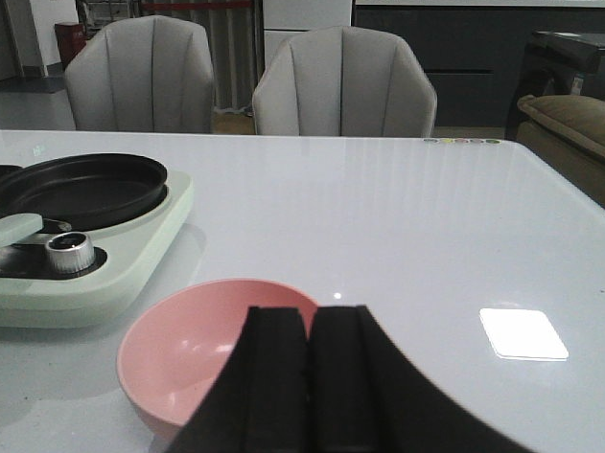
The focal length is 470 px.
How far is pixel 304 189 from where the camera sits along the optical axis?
672 mm

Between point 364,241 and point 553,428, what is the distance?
266mm

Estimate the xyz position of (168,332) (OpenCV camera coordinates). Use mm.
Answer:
(-94, 74, 332)

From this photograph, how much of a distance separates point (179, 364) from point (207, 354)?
2.1 cm

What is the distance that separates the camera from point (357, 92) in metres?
1.299

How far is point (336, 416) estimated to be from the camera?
0.081m

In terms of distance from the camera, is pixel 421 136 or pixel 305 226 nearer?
pixel 305 226

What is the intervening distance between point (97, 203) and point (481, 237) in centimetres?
42.4

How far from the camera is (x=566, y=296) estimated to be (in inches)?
17.57

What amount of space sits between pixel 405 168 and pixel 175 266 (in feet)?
1.373

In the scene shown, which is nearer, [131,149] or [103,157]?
[103,157]

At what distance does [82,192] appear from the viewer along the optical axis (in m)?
0.515

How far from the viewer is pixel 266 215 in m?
0.595

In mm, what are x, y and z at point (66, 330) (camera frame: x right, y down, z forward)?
(-195, 86, 395)

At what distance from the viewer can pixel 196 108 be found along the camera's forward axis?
1.491 metres

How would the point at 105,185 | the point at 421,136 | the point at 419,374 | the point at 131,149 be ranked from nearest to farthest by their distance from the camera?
the point at 419,374, the point at 105,185, the point at 131,149, the point at 421,136

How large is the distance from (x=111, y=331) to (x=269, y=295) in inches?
5.64

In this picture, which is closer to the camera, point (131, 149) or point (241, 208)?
point (241, 208)

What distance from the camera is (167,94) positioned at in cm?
157.0

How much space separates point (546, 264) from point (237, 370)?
0.484 m

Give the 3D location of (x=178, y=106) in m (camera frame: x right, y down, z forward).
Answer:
(-0.412, -0.399, 1.564)

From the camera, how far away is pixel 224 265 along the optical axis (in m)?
0.489

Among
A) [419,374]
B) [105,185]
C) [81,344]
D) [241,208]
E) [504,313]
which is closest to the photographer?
[419,374]
